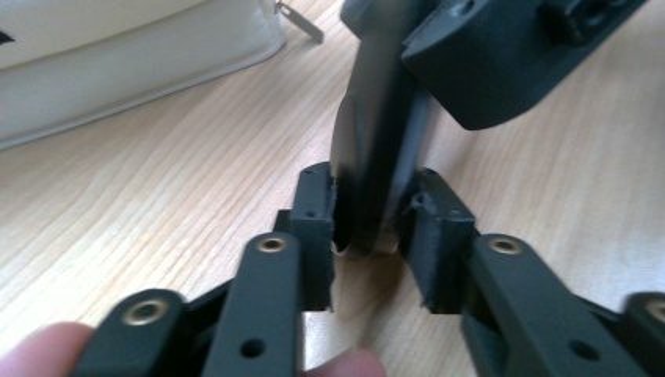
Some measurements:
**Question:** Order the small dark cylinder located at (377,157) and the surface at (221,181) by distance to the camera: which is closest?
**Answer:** the small dark cylinder located at (377,157)

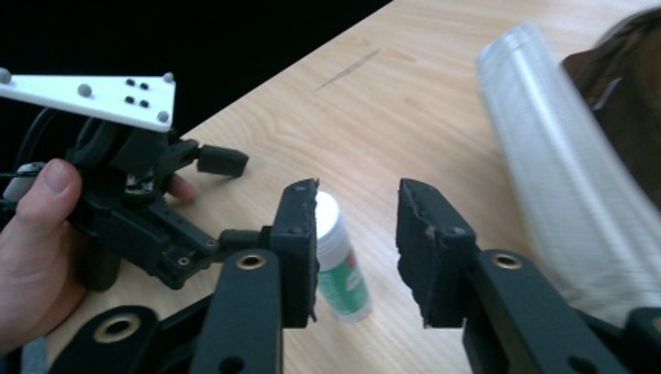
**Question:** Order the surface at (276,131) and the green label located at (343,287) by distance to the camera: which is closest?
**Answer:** the green label located at (343,287)

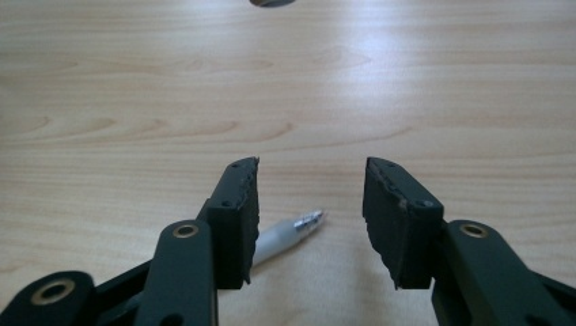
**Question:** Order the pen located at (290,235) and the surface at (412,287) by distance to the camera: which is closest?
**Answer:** the surface at (412,287)

